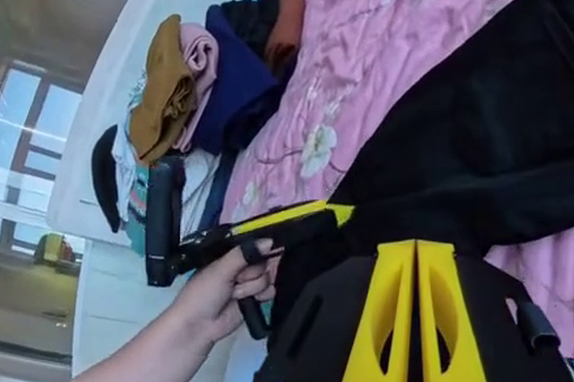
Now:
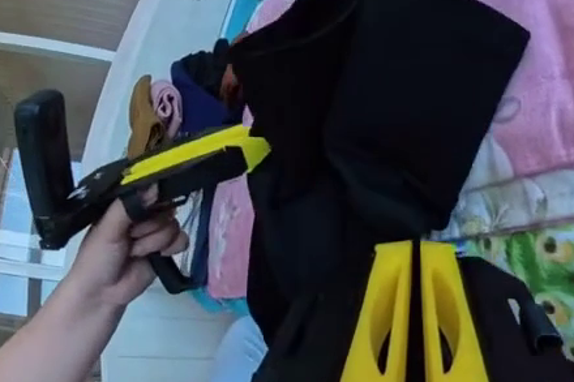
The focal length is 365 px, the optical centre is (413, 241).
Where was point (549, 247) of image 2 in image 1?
out of view
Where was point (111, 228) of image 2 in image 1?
moved
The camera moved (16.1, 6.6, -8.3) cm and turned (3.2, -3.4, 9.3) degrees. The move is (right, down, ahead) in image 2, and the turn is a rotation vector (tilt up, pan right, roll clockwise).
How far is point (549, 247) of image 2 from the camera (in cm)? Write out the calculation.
Same point in image 1: out of view, so can't triangulate
Depth ≈ 19.5 cm
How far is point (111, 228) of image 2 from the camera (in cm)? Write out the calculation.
Same point in image 1: it moved, so can't triangulate
Depth ≈ 21.0 cm
